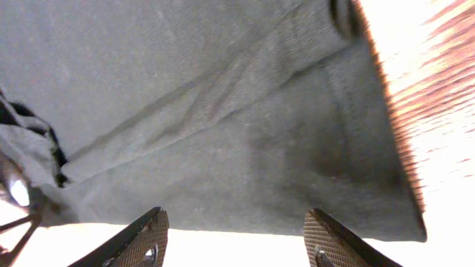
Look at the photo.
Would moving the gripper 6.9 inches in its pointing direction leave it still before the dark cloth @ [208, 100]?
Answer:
No
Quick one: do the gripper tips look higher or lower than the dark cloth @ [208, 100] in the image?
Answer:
Lower
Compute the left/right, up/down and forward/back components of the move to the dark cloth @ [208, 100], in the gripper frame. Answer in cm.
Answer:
Left: 1.7 centimeters, then up: 2.7 centimeters, then forward: 7.1 centimeters
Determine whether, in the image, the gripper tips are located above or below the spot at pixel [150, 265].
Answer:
Above
